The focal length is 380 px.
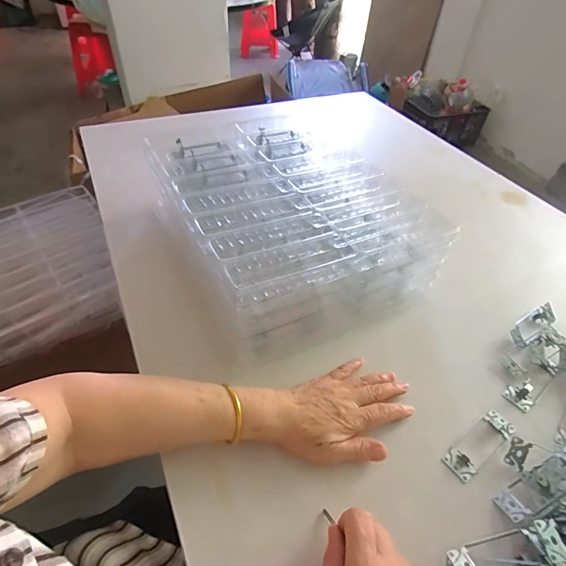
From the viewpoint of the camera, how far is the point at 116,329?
2.809ft

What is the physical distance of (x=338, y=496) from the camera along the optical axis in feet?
1.339

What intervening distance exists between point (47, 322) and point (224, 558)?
1.986ft

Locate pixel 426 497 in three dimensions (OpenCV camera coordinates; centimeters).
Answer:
(15.7, 23.5, 41.4)

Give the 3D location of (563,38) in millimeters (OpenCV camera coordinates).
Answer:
(1482, -1288, 1997)

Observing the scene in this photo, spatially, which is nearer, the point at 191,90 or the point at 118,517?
the point at 118,517

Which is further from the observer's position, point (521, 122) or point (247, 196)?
point (521, 122)

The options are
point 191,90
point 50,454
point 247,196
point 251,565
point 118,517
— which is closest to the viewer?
point 50,454

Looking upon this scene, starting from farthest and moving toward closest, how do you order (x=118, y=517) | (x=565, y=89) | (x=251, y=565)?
(x=565, y=89)
(x=118, y=517)
(x=251, y=565)

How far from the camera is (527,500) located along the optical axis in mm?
402

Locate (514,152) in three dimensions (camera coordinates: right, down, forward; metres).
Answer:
(1.437, -0.811, 2.347)

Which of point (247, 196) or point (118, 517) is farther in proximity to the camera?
point (247, 196)

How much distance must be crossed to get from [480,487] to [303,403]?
217mm

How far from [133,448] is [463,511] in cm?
34.9

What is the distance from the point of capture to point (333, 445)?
416mm

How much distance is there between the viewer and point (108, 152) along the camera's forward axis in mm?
954

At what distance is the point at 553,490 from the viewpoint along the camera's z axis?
1.280 ft

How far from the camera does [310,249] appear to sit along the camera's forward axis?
0.511m

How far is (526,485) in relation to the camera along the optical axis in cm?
41.2

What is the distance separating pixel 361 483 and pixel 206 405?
206mm

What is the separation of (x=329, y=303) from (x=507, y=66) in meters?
2.452

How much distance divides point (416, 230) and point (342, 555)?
419 mm

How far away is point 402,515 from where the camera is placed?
15.95 inches
